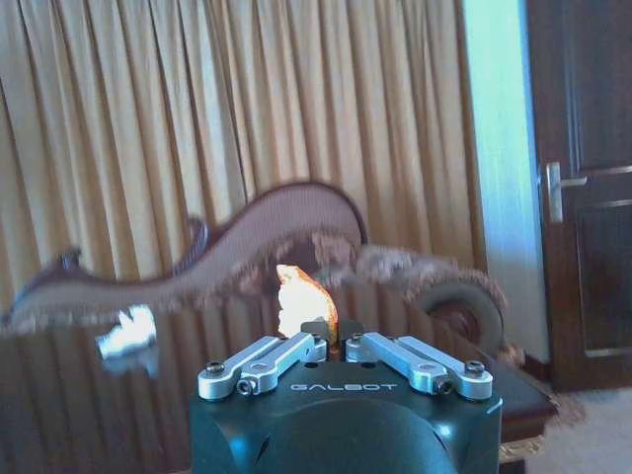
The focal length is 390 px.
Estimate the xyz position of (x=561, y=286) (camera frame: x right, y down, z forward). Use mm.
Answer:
(1072, 205, 1643)

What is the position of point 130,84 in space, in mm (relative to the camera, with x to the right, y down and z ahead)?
(-1048, -898, 2220)

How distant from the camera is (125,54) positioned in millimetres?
2203

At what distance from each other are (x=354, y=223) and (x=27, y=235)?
1.889 m

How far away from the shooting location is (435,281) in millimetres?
1055

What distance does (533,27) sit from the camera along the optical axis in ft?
5.047

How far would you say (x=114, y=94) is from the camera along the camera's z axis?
7.256 ft

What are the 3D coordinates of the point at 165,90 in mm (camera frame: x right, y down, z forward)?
(-855, -871, 2245)

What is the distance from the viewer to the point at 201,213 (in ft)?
7.484

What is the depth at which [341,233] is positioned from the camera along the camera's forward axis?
5.428 feet

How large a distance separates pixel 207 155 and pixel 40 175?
0.954 metres

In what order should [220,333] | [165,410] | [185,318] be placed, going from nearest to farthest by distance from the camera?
[165,410]
[220,333]
[185,318]

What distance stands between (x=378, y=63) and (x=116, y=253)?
6.532ft

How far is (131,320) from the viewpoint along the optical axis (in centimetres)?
52.7

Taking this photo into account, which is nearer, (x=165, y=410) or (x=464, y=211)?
(x=165, y=410)

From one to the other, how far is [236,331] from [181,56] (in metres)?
2.180

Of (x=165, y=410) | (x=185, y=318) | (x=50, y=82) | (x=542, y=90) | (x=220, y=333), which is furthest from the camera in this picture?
(x=50, y=82)

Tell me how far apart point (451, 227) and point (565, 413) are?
1.313 meters

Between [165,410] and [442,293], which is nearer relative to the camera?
[165,410]

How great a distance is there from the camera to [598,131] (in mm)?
1555

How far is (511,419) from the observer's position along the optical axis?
0.278 m

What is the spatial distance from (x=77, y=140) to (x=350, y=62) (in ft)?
5.535
